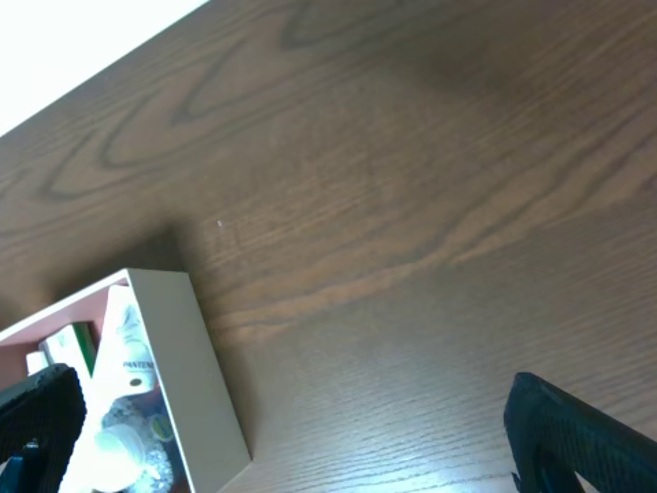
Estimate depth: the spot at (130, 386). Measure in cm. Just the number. 38.0
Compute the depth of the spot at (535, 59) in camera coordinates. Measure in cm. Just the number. 36.8
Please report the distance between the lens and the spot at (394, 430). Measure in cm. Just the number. 36.9
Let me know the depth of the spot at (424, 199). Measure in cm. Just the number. 38.0
